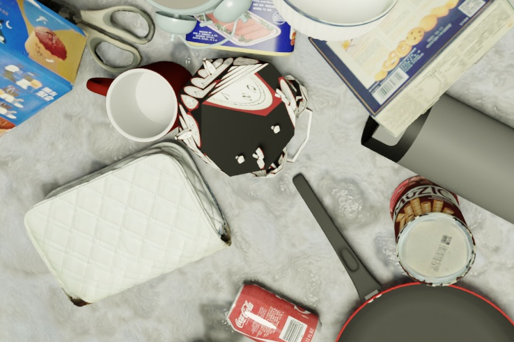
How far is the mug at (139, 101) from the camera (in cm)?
65.8
